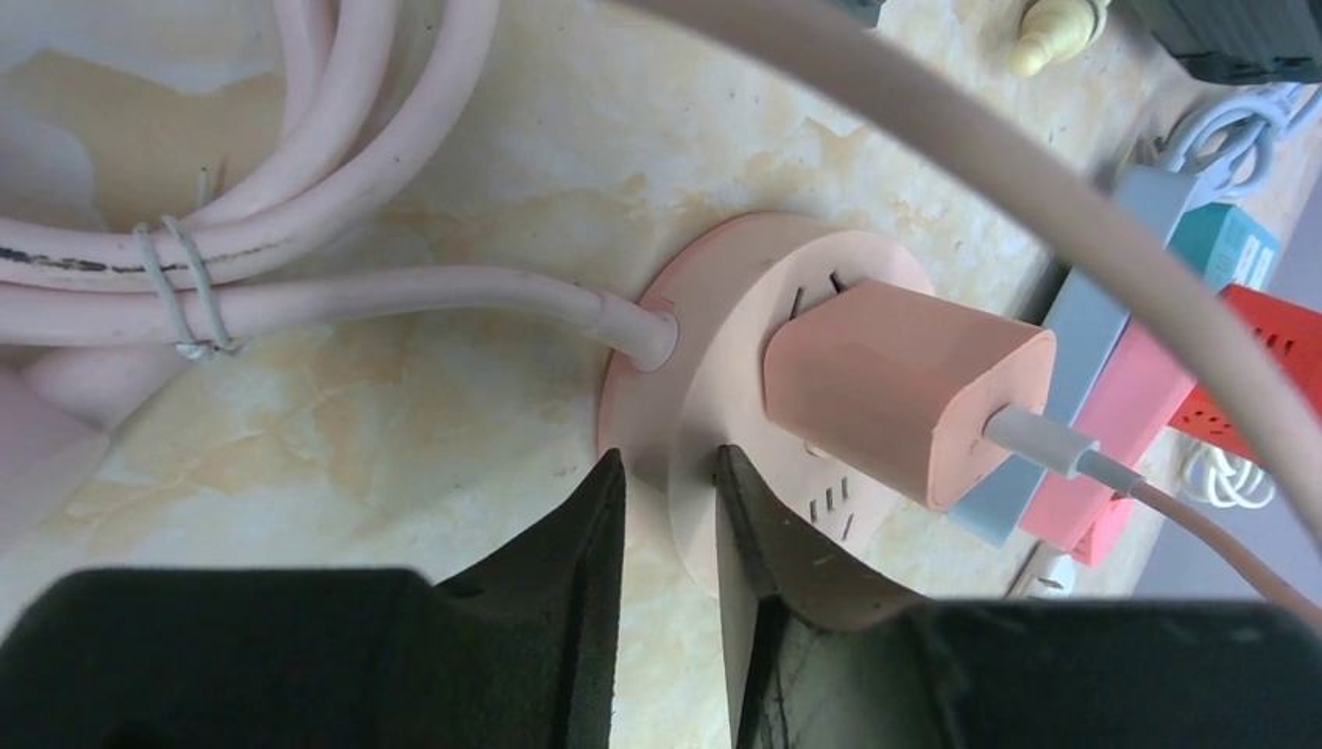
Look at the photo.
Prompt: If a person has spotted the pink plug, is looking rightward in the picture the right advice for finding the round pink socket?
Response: no

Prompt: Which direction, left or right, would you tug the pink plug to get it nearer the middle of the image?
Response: left

